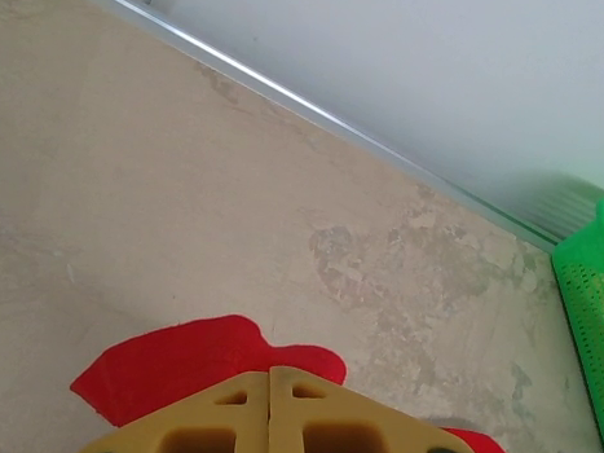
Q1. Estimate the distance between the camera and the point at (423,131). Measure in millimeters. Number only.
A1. 681

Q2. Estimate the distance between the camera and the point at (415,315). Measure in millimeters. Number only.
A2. 517

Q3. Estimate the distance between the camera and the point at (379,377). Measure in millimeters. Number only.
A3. 458

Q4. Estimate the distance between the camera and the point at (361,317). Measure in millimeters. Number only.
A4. 476

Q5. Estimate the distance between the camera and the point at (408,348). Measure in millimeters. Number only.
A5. 492

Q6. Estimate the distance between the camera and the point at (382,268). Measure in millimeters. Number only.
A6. 518

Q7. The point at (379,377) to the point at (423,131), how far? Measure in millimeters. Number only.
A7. 355

